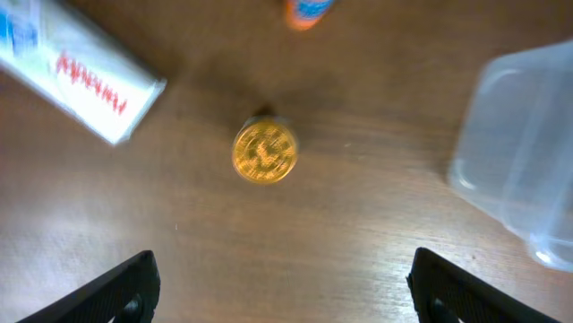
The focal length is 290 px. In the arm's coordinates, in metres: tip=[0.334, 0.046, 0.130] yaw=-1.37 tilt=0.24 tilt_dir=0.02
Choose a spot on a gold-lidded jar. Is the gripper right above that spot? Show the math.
Gold-lidded jar: pixel (266, 152)
Where the gripper would land: (279, 183)
Offset right in the image ≈ -0.009 m
Offset up in the image ≈ 0.021 m
Image right, in the arm's axes = (cos(yaw), sin(yaw)) = (cos(-1.37), sin(-1.37)) = (0.199, -0.980)
Image up, in the arm's axes = (-sin(yaw), cos(yaw)) = (0.980, 0.199)
Move = offset right * image right + offset up * image up = -0.009 * (0.199, -0.980) + 0.021 * (0.980, 0.199) = (0.019, 0.013) m
Goal = tip + move = (0.334, 0.046) + (0.019, 0.013) = (0.353, 0.059) m
Length of the move = sqrt(0.019^2 + 0.013^2) = 0.023 m
Lined up (within 0.02 m)? 0.023 >= 0.02, so no
